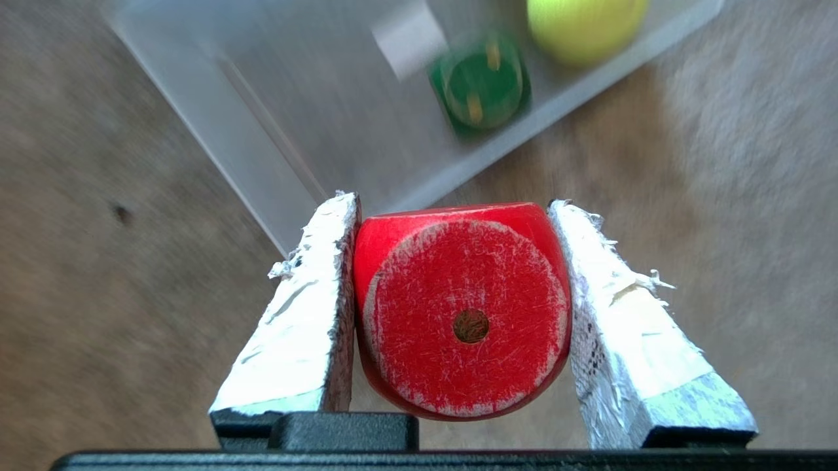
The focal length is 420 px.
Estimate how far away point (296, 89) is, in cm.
30.6
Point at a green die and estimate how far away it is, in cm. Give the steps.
Position in the image: (481, 86)
Endpoints: (441, 103), (521, 66)
Apparent size = √((521 − 441)² + (103 − 66)²) = 88 px
Actual size ≈ 5.3 cm
Distance from the camera = focal length × actual size ÷ apparent size = 420 × 5.3 ÷ 88 = 25.3 cm
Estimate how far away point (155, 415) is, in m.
0.35
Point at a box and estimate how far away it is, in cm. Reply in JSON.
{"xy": [261, 131], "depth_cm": 31.0}
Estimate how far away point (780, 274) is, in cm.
31.5
